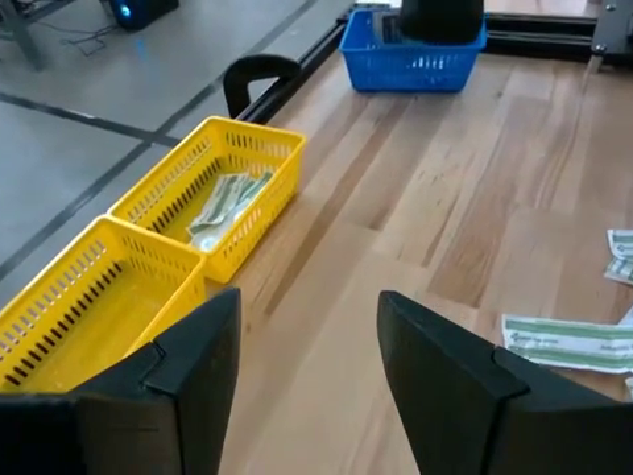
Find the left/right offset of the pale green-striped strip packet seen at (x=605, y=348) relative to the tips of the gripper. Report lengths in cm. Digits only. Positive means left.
-19
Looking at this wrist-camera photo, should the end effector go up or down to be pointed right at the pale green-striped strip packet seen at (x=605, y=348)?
down
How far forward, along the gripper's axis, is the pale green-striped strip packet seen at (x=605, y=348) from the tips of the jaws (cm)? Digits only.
13
